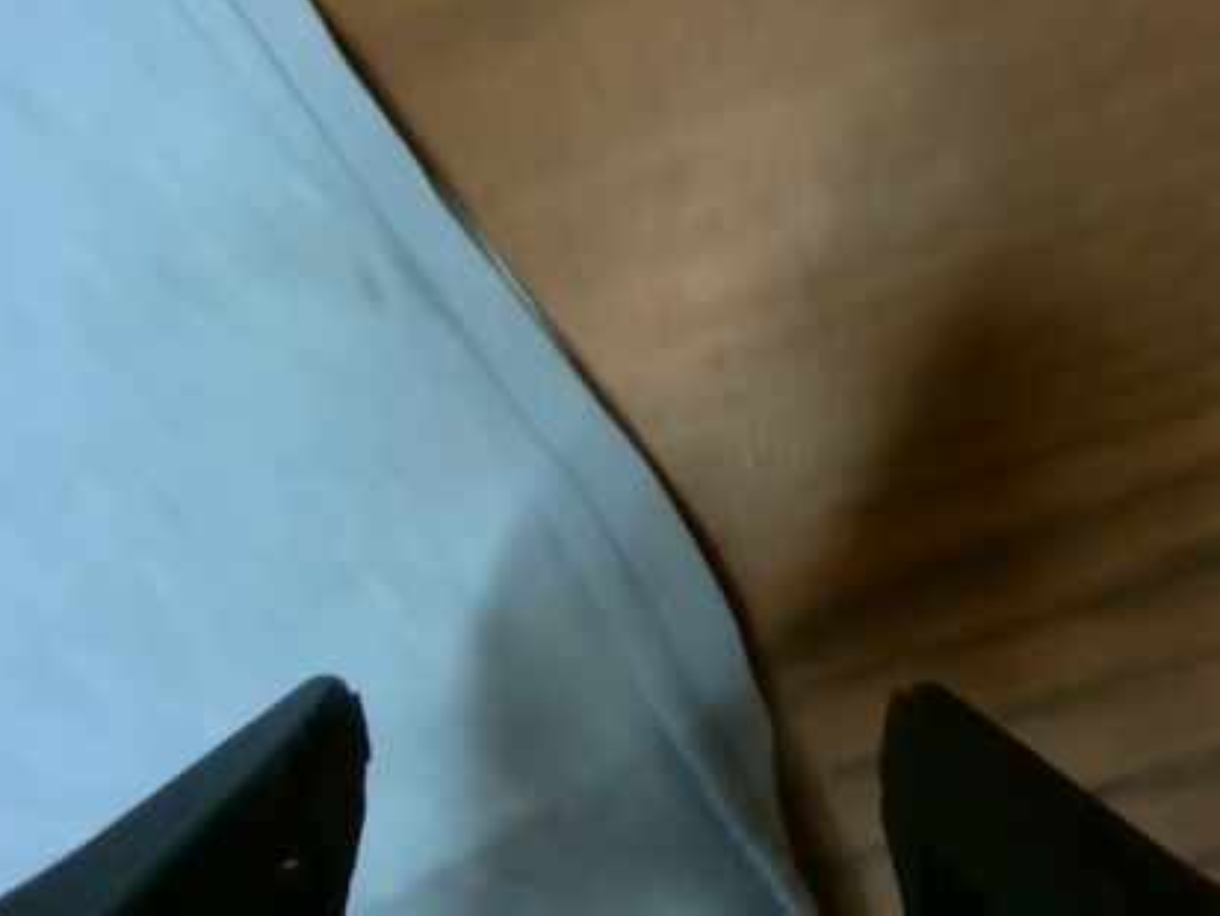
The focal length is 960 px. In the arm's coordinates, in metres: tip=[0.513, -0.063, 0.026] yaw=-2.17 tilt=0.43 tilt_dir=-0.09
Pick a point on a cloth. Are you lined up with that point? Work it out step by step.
Cloth: at (152, 441)
Going straight down, the gripper lands at: (673, 632)
Error right in the picture ≈ -0.081 m
Error up in the picture ≈ 0.022 m
Picture right, in the arm's axes = (cos(yaw), sin(yaw)) = (cos(-2.17), sin(-2.17)) = (-0.564, -0.826)
Picture up, in the arm's axes = (-sin(yaw), cos(yaw)) = (0.826, -0.564)
Move = error right * picture right + error up * picture up = -0.081 * (-0.564, -0.826) + 0.022 * (0.826, -0.564) = (0.064, 0.054) m
Goal = tip + move = (0.513, -0.063) + (0.064, 0.054) = (0.577, -0.009) m
Length of the move = sqrt(0.064^2 + 0.054^2) = 0.084 m
Lined up (within 0.02 m)? 0.084 >= 0.02, so no
